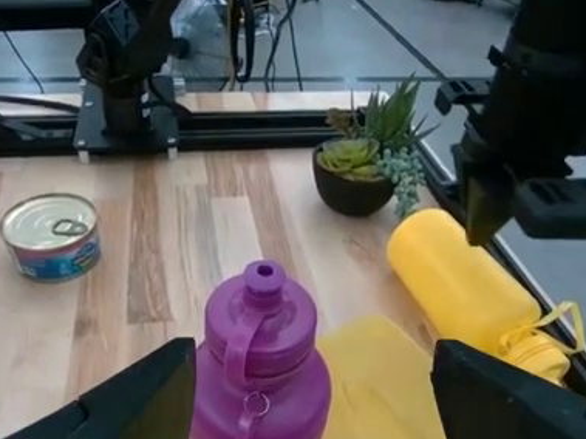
Is the yellow bottle at x=478, y=305's pixel x-coordinate greater than half the image width?
yes
If this shot were displayed unmirrored, unlike a selfie preview, is the yellow bottle at x=478, y=305 on the right or left of the purple bottle at x=262, y=382?
right
If you rotated this photo by 180 degrees, would the yellow bottle at x=478, y=305 be the lower of the two, compared with the purple bottle at x=262, y=382?
yes
